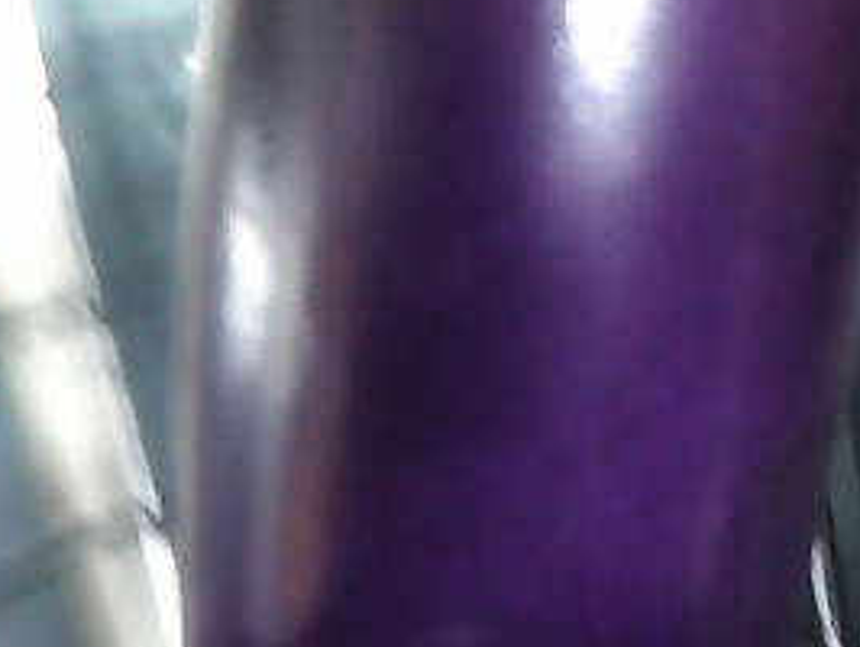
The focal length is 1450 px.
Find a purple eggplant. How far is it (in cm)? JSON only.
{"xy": [557, 14], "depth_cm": 7.8}
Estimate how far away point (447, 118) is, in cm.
8.1
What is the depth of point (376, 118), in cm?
8.2
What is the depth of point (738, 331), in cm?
8.5
